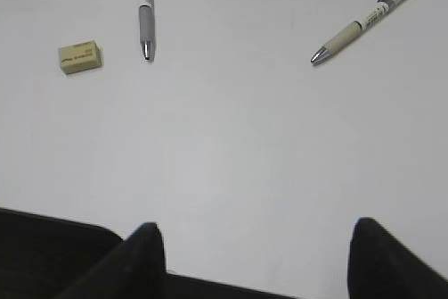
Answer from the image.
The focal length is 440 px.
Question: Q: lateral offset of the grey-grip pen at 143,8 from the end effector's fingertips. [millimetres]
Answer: Left: 97mm

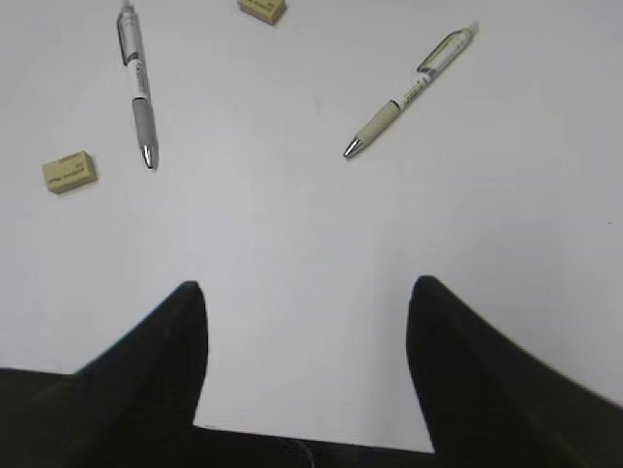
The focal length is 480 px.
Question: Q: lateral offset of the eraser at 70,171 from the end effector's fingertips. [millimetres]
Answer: Left: 168mm

